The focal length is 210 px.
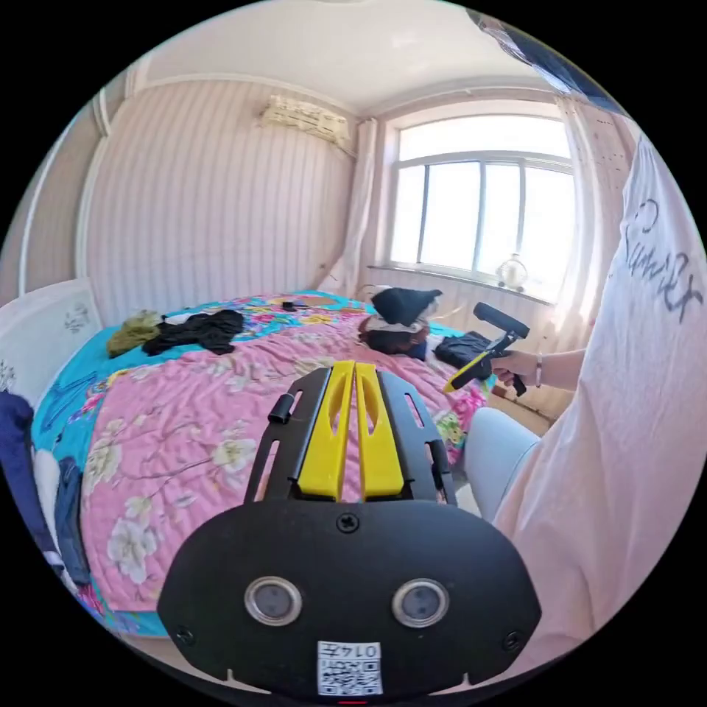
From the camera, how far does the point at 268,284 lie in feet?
6.588

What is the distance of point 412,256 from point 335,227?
100.5cm

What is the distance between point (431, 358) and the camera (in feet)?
2.924

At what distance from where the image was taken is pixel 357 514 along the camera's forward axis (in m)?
0.048

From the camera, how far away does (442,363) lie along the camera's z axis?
2.796ft

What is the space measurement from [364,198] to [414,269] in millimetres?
1033

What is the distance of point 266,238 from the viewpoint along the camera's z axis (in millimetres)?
1777

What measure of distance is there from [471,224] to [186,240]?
2652 millimetres

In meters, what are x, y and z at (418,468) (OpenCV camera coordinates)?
(0.022, 0.037, 0.066)

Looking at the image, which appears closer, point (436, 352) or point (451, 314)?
point (436, 352)

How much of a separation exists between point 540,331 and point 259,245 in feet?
8.802

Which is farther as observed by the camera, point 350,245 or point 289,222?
point 350,245

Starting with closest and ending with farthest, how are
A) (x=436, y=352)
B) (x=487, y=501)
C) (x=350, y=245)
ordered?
1. (x=487, y=501)
2. (x=436, y=352)
3. (x=350, y=245)

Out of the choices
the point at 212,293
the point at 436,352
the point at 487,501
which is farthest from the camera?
the point at 212,293

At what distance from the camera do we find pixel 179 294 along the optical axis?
1.407m

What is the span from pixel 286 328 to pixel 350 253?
1607mm

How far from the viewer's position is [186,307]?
1.500m

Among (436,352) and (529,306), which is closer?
(436,352)

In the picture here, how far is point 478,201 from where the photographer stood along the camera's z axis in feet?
4.729

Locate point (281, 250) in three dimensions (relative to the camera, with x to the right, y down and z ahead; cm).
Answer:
(-79.2, -118.7, 194.1)

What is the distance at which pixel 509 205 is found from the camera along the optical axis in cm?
124.1

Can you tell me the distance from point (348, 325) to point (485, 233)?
1.626 meters

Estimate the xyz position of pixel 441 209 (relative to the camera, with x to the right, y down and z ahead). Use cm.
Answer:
(90.5, -161.6, 174.8)
